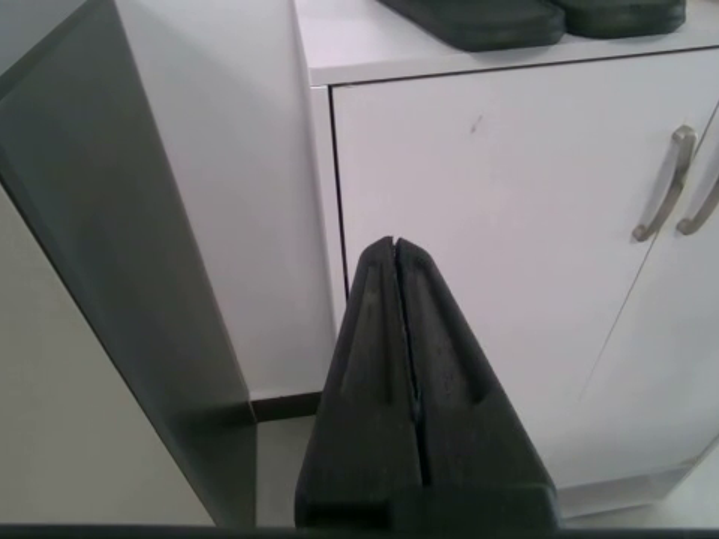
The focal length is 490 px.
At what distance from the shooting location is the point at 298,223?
518 mm

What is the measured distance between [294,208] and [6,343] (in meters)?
0.280

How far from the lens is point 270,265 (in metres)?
0.552

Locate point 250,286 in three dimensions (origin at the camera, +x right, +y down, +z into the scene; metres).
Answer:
(-0.127, 0.021, 0.570)

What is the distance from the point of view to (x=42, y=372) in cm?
31.2

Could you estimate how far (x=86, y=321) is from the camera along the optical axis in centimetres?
28.6

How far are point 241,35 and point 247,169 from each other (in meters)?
0.122

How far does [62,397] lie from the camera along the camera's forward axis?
0.332 m

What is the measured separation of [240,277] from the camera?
0.559 meters

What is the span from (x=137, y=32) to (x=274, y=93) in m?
0.114

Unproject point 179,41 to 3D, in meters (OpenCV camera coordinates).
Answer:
(-0.142, -0.179, 0.382)

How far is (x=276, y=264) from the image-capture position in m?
0.552

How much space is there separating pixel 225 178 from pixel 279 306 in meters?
0.185

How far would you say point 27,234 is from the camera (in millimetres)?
242

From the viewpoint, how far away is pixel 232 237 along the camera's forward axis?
519 mm

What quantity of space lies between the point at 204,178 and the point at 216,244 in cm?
8.3

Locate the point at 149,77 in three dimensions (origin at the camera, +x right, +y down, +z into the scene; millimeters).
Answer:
(-173, -158, 399)
